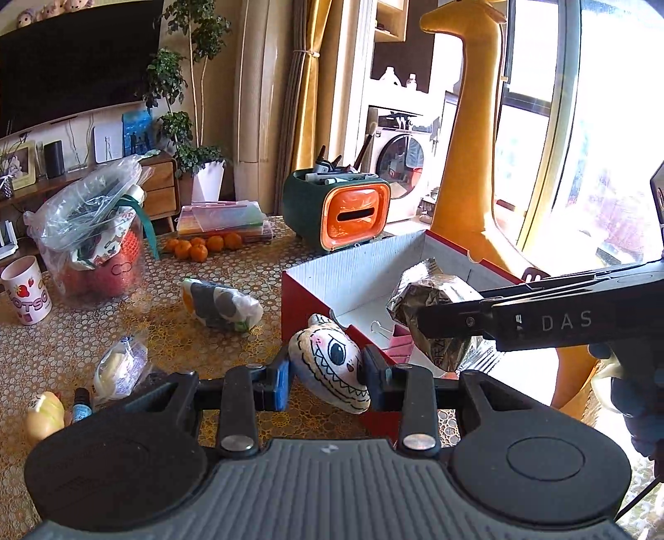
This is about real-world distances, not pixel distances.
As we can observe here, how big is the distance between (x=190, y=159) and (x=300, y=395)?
159.7 centimetres

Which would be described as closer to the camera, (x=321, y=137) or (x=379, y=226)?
(x=379, y=226)

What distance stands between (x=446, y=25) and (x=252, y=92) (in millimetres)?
1230

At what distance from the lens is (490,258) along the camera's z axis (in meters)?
0.755

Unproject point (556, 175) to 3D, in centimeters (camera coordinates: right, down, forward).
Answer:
(83.7, -37.4, 87.0)

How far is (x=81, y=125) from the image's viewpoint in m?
1.254

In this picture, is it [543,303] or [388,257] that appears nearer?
[543,303]

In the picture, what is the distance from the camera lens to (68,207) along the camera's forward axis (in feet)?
1.154

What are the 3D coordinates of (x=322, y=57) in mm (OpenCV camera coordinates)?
(-34, -1229, 1435)

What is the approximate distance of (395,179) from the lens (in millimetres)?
2046

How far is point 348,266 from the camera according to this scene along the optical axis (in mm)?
423

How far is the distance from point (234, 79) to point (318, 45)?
1.727ft

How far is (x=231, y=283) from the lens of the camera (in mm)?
514

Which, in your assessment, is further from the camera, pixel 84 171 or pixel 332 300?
pixel 84 171

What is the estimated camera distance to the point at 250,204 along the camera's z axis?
2.269 feet

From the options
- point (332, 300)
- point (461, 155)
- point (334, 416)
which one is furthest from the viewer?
point (461, 155)

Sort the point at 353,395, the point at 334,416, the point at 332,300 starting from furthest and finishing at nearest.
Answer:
the point at 332,300
the point at 334,416
the point at 353,395

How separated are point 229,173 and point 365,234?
151.3 cm

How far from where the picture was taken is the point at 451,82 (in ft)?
6.697

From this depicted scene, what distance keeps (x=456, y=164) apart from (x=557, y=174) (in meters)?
0.511

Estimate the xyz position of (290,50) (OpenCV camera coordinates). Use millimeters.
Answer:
(-215, -1278, 1413)

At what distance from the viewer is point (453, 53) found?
1878mm

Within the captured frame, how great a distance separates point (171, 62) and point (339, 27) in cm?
93.4
